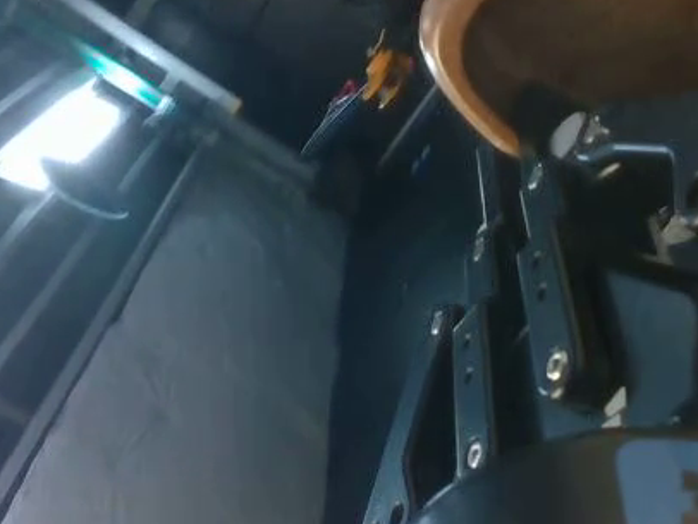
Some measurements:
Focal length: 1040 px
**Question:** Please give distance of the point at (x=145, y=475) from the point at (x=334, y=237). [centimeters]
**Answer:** Somewhere around 224.4 cm.

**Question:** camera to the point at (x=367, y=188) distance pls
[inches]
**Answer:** Close to 198.0 in.

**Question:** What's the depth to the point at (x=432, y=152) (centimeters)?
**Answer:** Somewhere near 443.7 cm.

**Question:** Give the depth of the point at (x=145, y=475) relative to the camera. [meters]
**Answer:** Roughly 2.700 m from the viewpoint.

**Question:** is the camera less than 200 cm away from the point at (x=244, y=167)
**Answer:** No

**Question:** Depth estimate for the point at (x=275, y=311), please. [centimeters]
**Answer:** Depth: 386.8 cm.

